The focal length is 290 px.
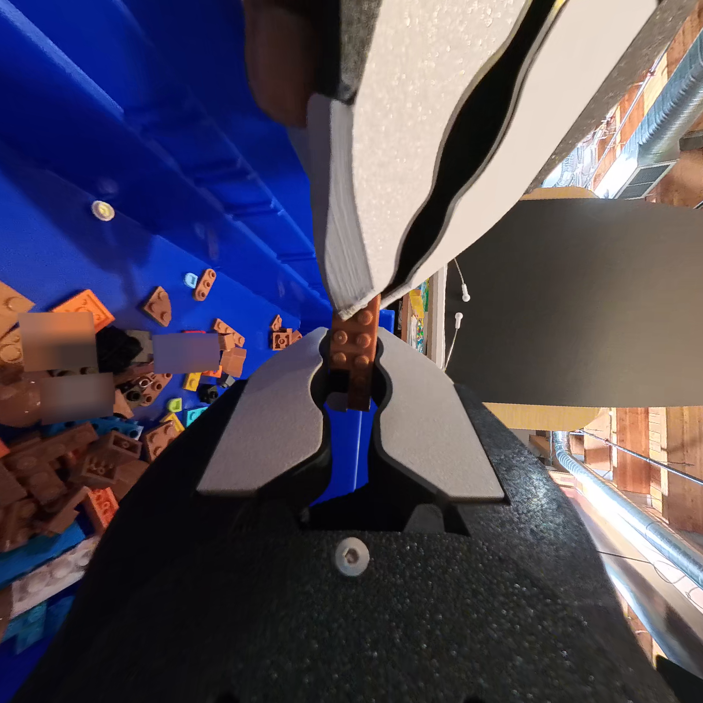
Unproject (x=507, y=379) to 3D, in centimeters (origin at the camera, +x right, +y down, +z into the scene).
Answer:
(22.1, 4.0, 41.9)

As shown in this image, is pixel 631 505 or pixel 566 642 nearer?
pixel 566 642

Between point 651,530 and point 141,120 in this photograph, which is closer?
point 141,120

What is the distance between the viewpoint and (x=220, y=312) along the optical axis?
0.209 metres

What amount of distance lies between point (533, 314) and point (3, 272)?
0.493m

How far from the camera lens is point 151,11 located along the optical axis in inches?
2.84

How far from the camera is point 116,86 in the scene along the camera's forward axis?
88 mm

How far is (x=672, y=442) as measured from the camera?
10.805 feet

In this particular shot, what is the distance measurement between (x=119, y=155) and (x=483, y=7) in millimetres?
126

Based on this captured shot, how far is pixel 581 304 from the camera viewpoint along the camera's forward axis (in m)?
0.414

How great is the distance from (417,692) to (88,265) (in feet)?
0.580

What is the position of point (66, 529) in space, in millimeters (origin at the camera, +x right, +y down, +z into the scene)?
(-115, 72, 119)

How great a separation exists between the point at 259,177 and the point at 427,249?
0.267 feet

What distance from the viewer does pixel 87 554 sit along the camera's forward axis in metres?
0.127

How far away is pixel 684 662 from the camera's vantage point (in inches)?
92.11

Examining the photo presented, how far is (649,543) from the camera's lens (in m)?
2.874

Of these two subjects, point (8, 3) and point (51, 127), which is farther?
point (51, 127)

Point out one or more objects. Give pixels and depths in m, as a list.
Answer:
- plate (355, 350): 0.103 m
